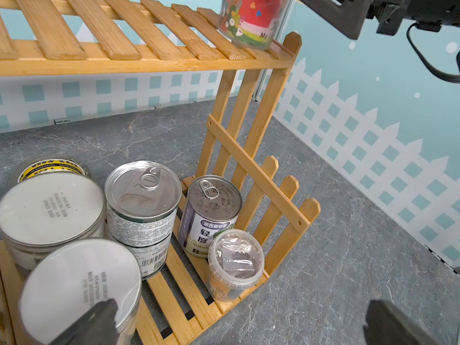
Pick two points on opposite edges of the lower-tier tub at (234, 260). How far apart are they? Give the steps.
Physical size ≈ 6.7 cm
Edge pixels: (208, 264), (264, 266)
Size in the image = √((264 - 208)² + (266 - 264)²) = 56 px
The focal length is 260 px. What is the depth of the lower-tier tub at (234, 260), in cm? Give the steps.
Distance = focal length × physical size / size in the image = 260 × 6.7 / 56 = 31.1 cm
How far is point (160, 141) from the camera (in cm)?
54.5
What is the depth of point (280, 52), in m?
0.259
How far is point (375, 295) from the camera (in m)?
0.444
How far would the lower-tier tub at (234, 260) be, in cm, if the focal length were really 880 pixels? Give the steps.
Distance = focal length × physical size / size in the image = 880 × 6.7 / 56 = 105.3 cm
